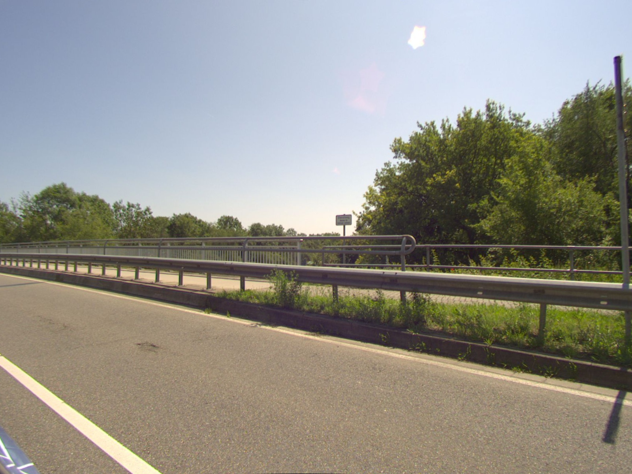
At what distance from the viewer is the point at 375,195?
23.2m

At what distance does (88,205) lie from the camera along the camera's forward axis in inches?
1986

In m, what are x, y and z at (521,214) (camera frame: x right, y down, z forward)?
(8.32, -0.88, 16.19)

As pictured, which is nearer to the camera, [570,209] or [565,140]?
[570,209]

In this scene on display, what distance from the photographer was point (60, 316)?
7.79 metres

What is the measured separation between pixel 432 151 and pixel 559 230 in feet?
37.6

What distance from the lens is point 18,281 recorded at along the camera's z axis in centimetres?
1570

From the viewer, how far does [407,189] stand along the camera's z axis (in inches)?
1097

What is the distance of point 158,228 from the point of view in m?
60.5

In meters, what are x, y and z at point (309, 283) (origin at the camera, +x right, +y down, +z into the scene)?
(-0.13, 0.82, 7.26)

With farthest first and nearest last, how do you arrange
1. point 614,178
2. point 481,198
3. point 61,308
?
point 481,198 → point 614,178 → point 61,308

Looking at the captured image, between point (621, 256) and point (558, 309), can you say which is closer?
point (558, 309)

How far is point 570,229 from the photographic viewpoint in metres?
14.9

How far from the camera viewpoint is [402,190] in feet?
88.8

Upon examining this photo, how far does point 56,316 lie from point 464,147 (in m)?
21.7

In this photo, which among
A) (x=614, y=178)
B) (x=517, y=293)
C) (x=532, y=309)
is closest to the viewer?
(x=517, y=293)

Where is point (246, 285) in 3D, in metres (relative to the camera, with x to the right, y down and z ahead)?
(-1.93, 1.31, 10.85)

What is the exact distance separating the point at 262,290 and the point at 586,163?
19.9 metres

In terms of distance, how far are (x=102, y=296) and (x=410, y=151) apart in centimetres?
1858

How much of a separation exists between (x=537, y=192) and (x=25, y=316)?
56.2 ft

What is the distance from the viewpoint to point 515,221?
16203 millimetres

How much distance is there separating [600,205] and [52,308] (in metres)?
17.6

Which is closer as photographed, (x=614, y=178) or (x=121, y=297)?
(x=121, y=297)
